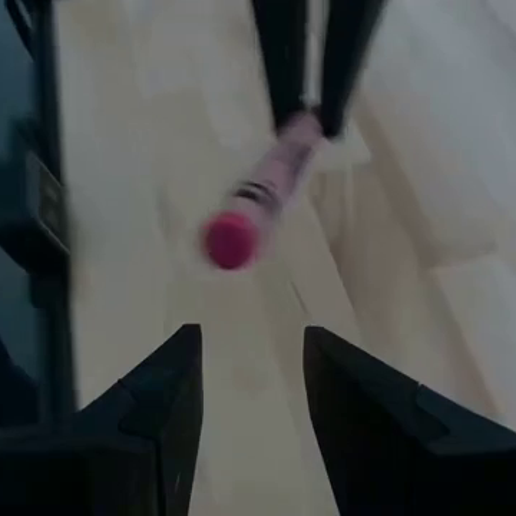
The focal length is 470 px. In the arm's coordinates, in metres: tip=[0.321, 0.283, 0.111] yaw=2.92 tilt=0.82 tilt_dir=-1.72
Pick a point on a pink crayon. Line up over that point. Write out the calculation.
Pink crayon: pixel (235, 231)
Spot straight below the gripper: (257, 341)
Offset right in the picture ≈ -0.003 m
Offset up in the picture ≈ 0.001 m
Picture right, in the arm's axes = (cos(yaw), sin(yaw)) = (cos(2.92), sin(2.92)) = (-0.976, 0.220)
Picture up, in the arm's axes = (-sin(yaw), cos(yaw)) = (-0.220, -0.976)
Move = offset right × picture right + offset up × picture up = -0.003 × (-0.976, 0.220) + 0.001 × (-0.220, -0.976) = (0.003, -0.002) m
Target = tip + move = (0.321, 0.283) + (0.003, -0.002) = (0.324, 0.281) m
Distance to move = √(0.003² + (-0.002)²) = 0.004 m
Already lined up (within 0.02 m)? 0.004 < 0.02, so yes
